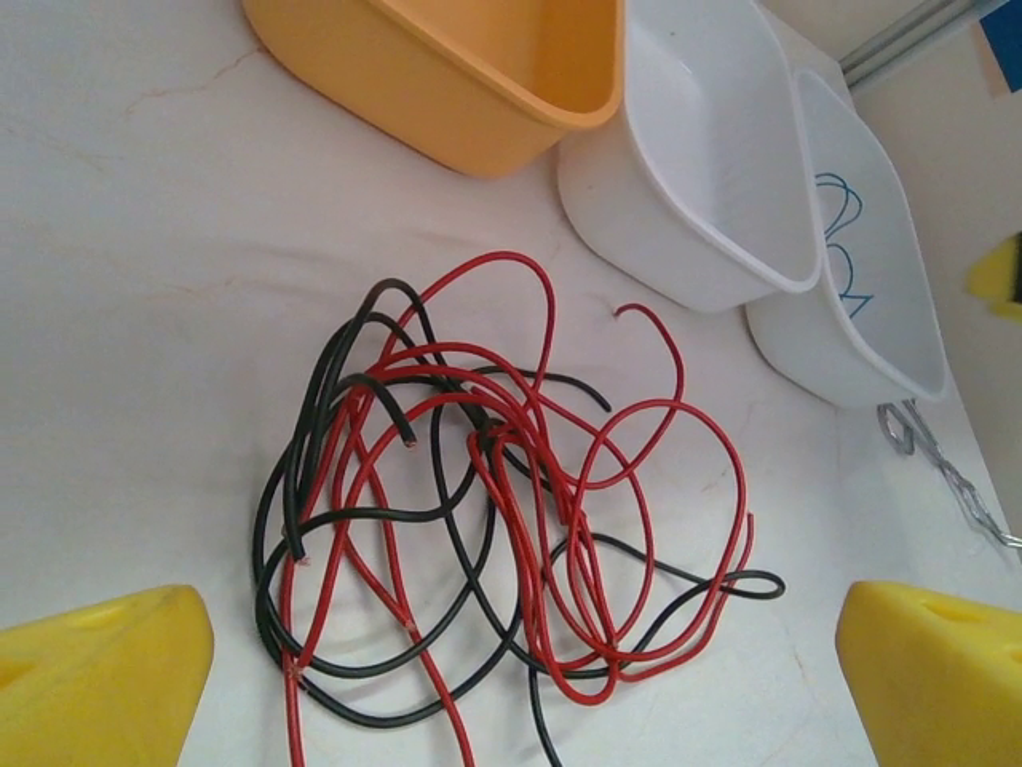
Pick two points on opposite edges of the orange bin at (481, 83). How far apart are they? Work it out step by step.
True size: about 12.9 cm
Edges: (315, 88), (620, 88)
Size in pixels = 620 - 315 = 305 px
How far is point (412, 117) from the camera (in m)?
0.253
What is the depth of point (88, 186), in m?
0.192
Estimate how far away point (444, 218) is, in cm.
27.9
